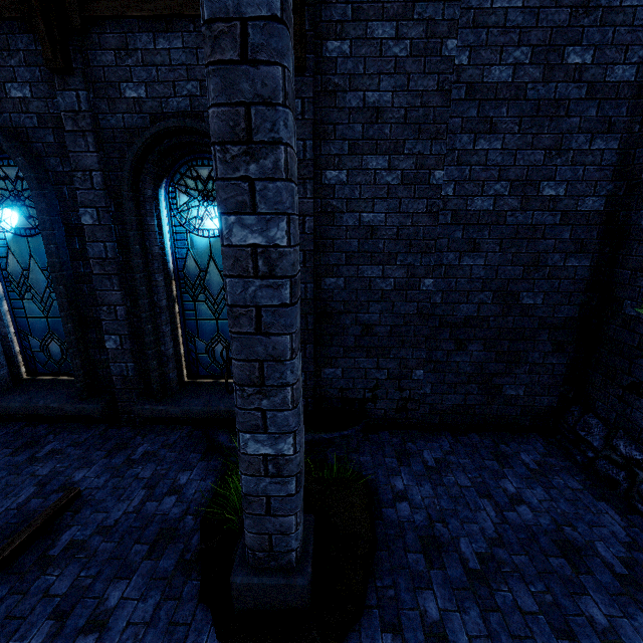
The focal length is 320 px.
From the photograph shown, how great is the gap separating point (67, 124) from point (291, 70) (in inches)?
165

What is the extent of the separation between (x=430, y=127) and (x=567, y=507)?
5.23m

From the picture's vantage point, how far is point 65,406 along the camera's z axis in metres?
5.24

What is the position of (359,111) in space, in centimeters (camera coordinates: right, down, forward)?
(50, -280, 427)

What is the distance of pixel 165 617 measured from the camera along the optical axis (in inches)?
115

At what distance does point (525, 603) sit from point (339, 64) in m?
6.29

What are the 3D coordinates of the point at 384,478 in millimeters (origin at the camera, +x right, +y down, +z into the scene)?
(884, 2214, 4527)

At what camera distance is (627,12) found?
3.89 metres

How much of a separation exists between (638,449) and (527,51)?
528 centimetres

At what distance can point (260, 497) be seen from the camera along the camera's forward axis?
2617mm

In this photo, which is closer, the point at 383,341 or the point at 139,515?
the point at 139,515

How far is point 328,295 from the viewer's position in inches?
196

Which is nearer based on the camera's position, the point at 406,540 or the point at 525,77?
the point at 406,540

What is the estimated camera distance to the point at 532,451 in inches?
200

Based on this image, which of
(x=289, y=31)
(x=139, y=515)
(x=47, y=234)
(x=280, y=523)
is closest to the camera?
(x=289, y=31)

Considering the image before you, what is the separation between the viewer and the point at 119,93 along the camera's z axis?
14.1 feet

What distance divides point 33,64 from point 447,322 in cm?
674

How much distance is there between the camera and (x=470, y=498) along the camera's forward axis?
13.8ft

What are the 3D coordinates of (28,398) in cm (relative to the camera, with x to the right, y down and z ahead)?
(-491, 129, 539)

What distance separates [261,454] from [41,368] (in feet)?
19.1

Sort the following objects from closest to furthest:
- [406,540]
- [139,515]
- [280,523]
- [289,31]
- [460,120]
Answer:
[289,31]
[280,523]
[406,540]
[139,515]
[460,120]

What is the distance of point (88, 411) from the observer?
17.2ft

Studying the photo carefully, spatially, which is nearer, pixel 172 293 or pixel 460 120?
pixel 460 120
